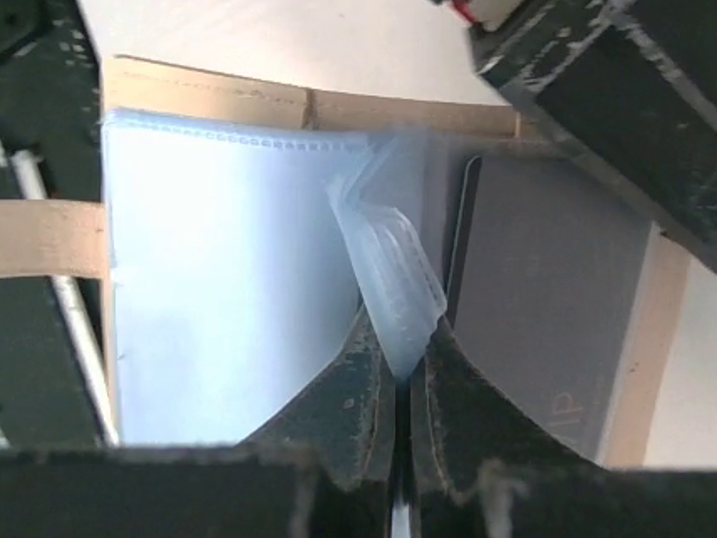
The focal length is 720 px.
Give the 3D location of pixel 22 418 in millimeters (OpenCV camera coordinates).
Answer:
(-160, 71, 362)

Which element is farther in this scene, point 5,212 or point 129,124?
point 5,212

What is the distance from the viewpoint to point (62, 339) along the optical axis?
34.9 cm

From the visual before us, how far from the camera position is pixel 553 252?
165 millimetres

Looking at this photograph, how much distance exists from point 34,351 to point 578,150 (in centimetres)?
30.1

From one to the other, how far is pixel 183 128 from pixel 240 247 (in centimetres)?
2.6

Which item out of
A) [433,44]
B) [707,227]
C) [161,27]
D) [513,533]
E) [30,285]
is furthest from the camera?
[30,285]

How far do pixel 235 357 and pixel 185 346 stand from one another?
12 mm

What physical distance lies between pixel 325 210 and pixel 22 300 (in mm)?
269

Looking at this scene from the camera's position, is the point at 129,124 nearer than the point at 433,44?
Yes

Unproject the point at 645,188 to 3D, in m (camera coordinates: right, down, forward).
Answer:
(0.060, -0.017, 0.145)

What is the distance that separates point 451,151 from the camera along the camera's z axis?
0.146 m

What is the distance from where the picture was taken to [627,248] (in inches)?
6.93

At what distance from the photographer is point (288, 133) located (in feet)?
0.446

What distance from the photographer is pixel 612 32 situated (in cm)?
12.5

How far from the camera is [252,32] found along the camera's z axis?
0.999ft

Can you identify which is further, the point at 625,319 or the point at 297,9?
the point at 297,9

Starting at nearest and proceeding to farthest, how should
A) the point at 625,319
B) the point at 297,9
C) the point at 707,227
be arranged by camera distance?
the point at 707,227, the point at 625,319, the point at 297,9

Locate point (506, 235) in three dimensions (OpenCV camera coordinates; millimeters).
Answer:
(33, -7, 157)

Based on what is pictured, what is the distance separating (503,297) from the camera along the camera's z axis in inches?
6.33

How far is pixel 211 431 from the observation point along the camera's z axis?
15.8cm

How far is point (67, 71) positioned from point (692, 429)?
0.307 metres

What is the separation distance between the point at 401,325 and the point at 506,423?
3.7 centimetres
